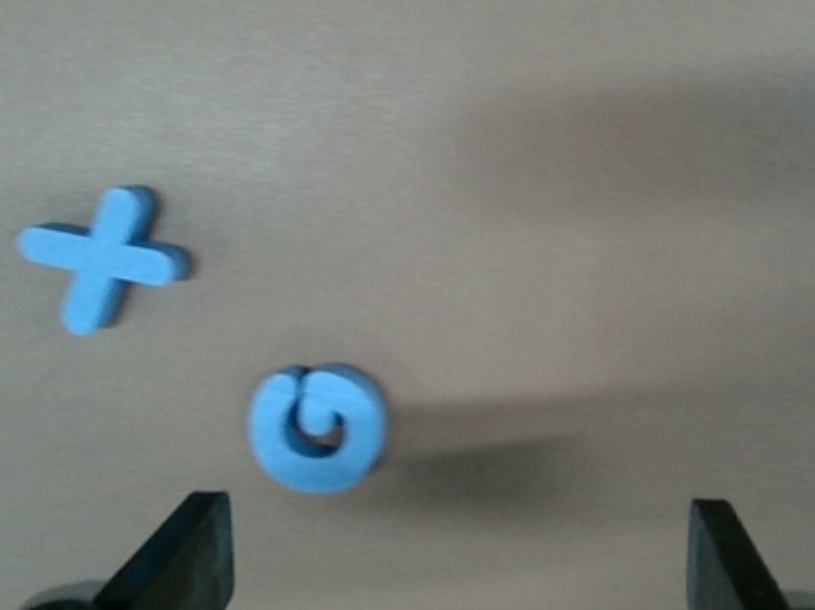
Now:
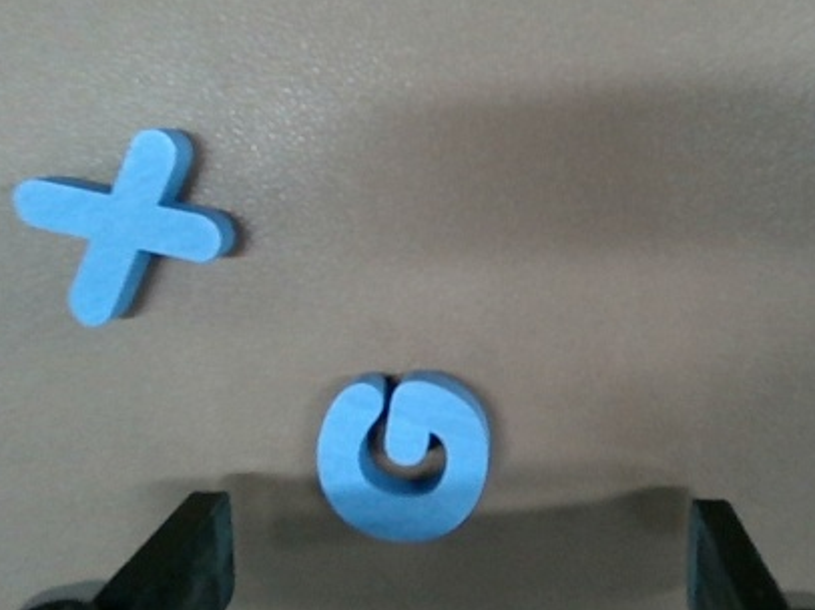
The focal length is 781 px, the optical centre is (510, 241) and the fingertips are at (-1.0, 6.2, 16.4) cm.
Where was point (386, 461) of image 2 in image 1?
[303, 432]
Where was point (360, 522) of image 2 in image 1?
[286, 479]
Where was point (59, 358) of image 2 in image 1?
[57, 359]
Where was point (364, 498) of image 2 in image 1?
[287, 461]
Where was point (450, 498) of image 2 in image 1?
[352, 458]
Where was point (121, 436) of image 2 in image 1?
[108, 417]
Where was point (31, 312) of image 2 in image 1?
[34, 324]
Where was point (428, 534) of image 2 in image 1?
[337, 487]
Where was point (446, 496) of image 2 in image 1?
[349, 457]
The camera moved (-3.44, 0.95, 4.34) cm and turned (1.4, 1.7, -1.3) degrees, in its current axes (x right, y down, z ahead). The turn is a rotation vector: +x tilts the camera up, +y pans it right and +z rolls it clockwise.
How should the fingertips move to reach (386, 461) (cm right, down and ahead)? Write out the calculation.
In image 1: (303, 432)
Lens distortion: small
Corrected for the turn = (303, 432) rotated by (-1.4, -1.7, 1.3) degrees = (272, 449)
Parallax in x = 272 − 386 = -114 px
Pixels from centre = 272 − 510 = -238 px
Depth = (focal length × move right − pixels from centre × move ahead) / parallax = (781 × (-3.44) − (-238) × 4.34) / (-114) = (-2686.64 − (-1032.92)) / (-114) = -1653.72 / (-114) = 14.5 cm
Right of the camera = (x − centre x) × depth / focal length = (386 − 510) × 14.5 / 781 = -2.3 cm
Down from the camera = (y − centre y) × depth / focal length = (461 − 241) × 14.5 / 781 = 4.1 cm
Offset = (right, down, depth) − fingertips = (-2.3, 4.1, 14.5) − (-1.0, 6.2, 16.4) = (-1.3, -2.1, -1.9) cm
Between the fingers? no
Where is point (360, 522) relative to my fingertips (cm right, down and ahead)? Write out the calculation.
In image 1: (286, 479)
Lens distortion: small
Corrected for the turn = (286, 479) rotated by (-1.4, -1.7, 1.3) degrees = (253, 497)
Parallax in x = 253 − 360 = -107 px
Pixels from centre = 253 − 510 = -257 px
Depth = (focal length × move right − pixels from centre × move ahead) / parallax = (781 × (-3.44) − (-257) × 4.34) / (-107) = (-2686.64 − (-1115.38)) / (-107) = -1571.26 / (-107) = 14.7 cm
Right of the camera = (x − centre x) × depth / focal length = (360 − 510) × 14.7 / 781 = -2.8 cm
Down from the camera = (y − centre y) × depth / focal length = (522 − 241) × 14.7 / 781 = 5.3 cm
Offset = (right, down, depth) − fingertips = (-2.8, 5.3, 14.7) − (-1.0, 6.2, 16.4) = (-1.8, -0.9, -1.7) cm
Between the fingers? maybe
